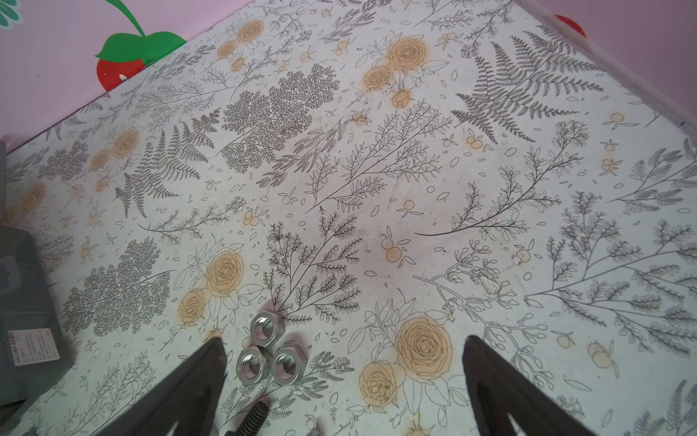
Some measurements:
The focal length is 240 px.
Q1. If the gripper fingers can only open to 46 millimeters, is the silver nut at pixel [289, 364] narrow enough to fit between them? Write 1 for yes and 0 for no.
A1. 1

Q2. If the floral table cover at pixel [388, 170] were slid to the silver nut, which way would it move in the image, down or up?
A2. down

